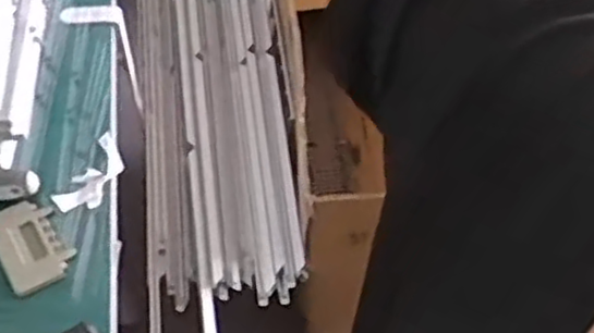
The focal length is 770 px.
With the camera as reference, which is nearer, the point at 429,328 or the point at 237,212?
the point at 429,328

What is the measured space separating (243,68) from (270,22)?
85 millimetres

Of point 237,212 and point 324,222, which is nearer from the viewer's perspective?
point 324,222

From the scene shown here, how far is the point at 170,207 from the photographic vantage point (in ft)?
2.959

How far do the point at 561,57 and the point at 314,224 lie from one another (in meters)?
0.510

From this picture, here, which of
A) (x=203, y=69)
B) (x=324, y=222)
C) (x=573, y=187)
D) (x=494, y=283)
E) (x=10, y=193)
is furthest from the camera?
(x=203, y=69)

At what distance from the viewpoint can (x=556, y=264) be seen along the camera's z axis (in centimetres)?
37.1

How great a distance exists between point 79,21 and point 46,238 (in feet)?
0.917

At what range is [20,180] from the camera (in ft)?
2.269

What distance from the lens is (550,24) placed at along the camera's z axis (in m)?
0.312

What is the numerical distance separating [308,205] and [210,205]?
16.5cm

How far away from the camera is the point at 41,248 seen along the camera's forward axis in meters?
0.668

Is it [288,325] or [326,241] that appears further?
[288,325]

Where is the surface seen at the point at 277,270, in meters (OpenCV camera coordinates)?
(-0.021, 0.115, 0.845)

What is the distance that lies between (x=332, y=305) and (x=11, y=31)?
0.455 meters

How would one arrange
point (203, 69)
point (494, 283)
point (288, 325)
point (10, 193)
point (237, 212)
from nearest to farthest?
point (494, 283) < point (10, 193) < point (237, 212) < point (203, 69) < point (288, 325)

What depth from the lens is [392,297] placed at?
416 mm

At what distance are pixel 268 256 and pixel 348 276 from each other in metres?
0.092

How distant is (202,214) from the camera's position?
893mm

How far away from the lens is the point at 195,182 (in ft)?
3.020

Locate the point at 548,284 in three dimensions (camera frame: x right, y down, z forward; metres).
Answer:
(0.126, 0.059, 0.377)

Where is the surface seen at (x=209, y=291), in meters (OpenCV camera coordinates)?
(-0.092, 0.132, 0.811)

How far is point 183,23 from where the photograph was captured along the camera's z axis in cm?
107.0
